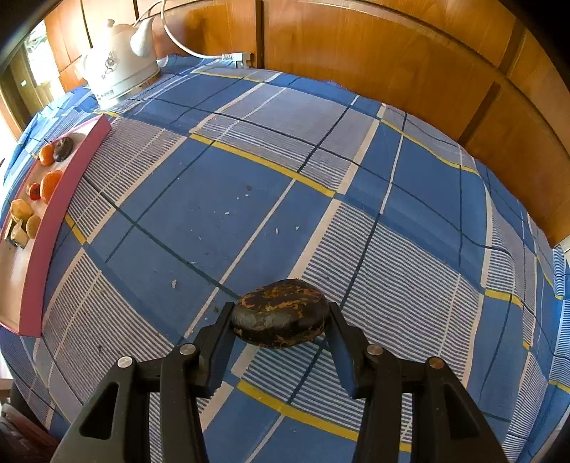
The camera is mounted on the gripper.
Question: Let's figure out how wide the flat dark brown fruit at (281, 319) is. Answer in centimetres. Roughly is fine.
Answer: 5 centimetres wide.

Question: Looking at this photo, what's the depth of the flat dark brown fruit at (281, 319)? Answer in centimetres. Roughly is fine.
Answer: It's about 10 centimetres away.

